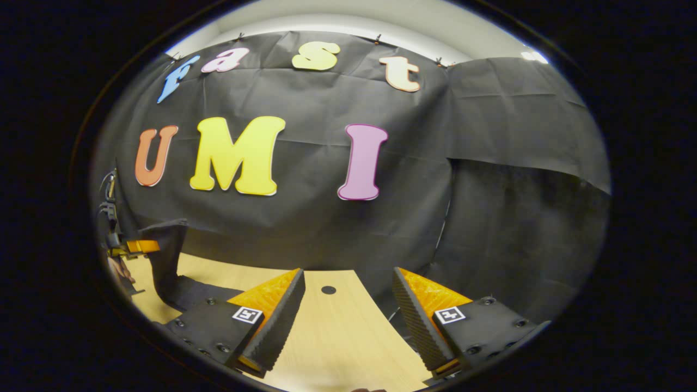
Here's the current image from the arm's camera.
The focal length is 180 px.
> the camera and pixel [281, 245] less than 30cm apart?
No
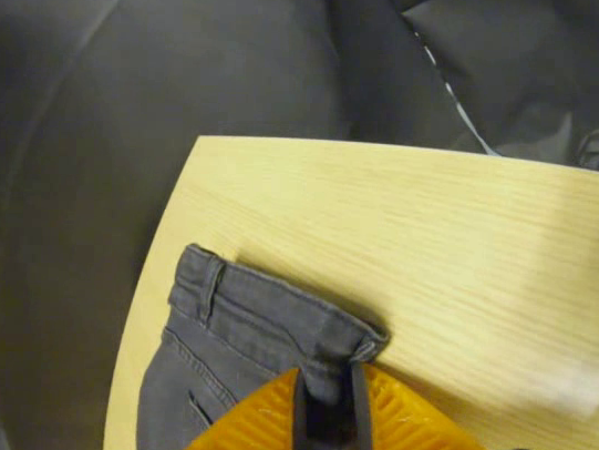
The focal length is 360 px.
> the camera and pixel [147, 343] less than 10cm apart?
No
